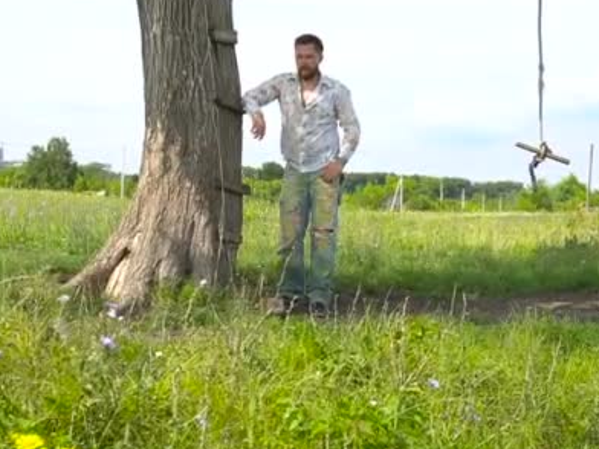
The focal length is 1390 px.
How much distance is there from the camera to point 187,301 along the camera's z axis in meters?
8.25

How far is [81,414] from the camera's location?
171 inches

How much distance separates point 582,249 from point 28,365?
9887mm

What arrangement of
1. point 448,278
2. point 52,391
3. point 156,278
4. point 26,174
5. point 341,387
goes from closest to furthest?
point 52,391, point 341,387, point 156,278, point 448,278, point 26,174

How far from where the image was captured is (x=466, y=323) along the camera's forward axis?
27.4ft

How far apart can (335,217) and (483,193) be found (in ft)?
162

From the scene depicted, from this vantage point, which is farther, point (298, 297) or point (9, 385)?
point (298, 297)

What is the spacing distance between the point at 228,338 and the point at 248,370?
0.31 metres

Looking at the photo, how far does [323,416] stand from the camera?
4.64 meters

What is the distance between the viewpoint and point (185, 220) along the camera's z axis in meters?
8.89

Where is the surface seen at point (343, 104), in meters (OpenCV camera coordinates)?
(0.29, -0.79, 9.19)

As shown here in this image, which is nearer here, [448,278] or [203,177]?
[203,177]

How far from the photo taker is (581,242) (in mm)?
15068

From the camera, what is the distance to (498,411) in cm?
543

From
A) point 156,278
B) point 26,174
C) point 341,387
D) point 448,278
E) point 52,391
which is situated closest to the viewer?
point 52,391

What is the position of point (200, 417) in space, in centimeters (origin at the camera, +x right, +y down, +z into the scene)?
(-31, 61, 435)

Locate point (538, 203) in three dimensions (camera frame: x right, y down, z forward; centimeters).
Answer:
(684, -59, 3982)

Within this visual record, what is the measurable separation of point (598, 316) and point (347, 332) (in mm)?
3746

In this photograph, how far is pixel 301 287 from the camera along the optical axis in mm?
9287

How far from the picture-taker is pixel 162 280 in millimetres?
8633

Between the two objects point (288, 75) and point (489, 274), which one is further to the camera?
point (489, 274)

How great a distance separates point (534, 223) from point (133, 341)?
16622mm

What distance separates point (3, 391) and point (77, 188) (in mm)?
42921
